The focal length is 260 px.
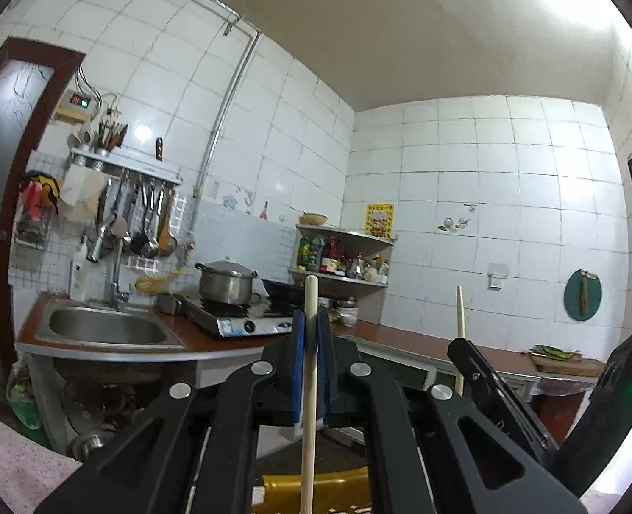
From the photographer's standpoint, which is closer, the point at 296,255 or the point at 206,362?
the point at 206,362

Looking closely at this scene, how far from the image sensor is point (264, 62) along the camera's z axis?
4.773 ft

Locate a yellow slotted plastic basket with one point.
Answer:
(335, 510)

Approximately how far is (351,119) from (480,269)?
72.06 inches

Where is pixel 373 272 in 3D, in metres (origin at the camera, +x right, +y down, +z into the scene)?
(0.411, 0.108, 1.854)

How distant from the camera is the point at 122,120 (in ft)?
2.831

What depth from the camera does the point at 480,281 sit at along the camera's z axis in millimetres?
1519

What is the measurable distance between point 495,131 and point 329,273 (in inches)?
68.11

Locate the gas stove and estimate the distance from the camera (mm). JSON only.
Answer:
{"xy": [246, 321], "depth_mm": 992}

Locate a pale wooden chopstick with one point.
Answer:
(309, 408)

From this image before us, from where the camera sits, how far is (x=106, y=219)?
72.1cm

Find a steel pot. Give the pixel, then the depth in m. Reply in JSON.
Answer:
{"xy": [225, 281], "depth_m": 1.045}

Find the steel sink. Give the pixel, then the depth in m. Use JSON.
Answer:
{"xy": [107, 328], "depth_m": 0.681}

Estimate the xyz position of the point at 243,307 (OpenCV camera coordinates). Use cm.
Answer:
(-32.6, 22.7, 113.8)

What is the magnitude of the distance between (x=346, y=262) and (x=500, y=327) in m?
1.224

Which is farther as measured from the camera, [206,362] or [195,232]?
[195,232]

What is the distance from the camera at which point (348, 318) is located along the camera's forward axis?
179.1 centimetres

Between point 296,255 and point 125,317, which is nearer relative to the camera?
point 125,317

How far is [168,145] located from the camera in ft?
3.580

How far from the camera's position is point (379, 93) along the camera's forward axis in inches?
78.78

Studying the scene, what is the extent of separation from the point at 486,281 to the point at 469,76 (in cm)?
156.6

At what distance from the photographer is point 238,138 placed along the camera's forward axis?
1.418m
